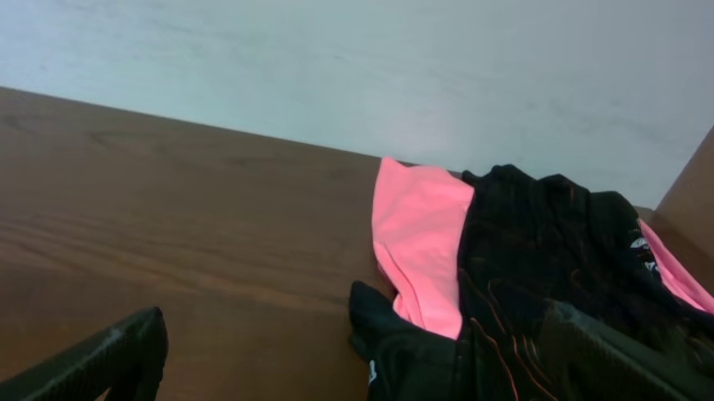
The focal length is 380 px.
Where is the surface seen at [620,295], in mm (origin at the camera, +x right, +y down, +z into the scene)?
(269, 97, 394)

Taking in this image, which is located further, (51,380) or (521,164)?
(521,164)

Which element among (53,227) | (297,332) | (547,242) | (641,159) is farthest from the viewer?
(641,159)

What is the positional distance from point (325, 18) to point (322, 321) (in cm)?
41.0

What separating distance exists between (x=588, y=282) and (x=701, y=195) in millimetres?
348

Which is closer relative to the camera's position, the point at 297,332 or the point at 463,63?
the point at 297,332

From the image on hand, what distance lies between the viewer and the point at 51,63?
56.3 cm

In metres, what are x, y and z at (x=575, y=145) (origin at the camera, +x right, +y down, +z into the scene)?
(0.348, -0.088, 0.612)

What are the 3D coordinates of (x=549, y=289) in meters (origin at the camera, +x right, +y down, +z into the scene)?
(0.193, 0.090, 0.387)

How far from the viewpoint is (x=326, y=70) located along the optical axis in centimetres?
56.0

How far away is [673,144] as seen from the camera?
0.607 meters

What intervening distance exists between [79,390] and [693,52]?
0.744 meters

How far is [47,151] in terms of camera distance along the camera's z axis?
1.485ft

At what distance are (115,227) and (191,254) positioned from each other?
0.084m

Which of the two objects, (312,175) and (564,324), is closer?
(564,324)

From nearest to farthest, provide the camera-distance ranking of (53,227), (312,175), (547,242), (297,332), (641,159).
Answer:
1. (297,332)
2. (53,227)
3. (547,242)
4. (312,175)
5. (641,159)

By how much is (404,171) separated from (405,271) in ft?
0.822

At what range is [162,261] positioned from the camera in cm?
33.7

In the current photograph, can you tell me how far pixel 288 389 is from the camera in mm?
259

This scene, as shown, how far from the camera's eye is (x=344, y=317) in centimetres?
32.4

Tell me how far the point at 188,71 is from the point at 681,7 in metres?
0.692

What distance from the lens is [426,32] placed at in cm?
53.3

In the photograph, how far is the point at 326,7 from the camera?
0.519 meters
